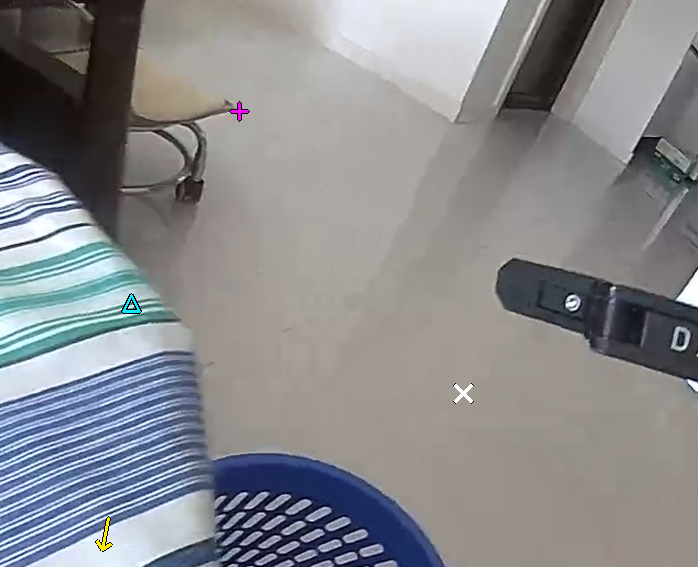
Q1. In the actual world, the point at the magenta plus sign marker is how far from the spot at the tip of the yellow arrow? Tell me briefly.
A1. Estimated: 56.8 inches.

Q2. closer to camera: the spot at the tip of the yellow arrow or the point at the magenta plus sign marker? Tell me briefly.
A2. The spot at the tip of the yellow arrow is the nearer one.

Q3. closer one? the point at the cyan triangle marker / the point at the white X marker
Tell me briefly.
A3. That's the point at the cyan triangle marker.

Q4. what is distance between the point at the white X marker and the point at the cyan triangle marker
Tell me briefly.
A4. ~31.2 inches

